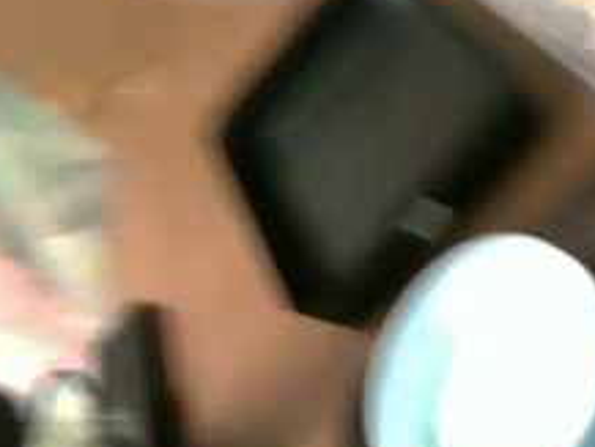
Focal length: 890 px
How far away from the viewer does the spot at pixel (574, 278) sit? Approx. 351 millimetres
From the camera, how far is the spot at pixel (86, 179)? Approx. 1079 millimetres
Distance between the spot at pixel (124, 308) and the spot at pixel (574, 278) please Approx. 442 millimetres
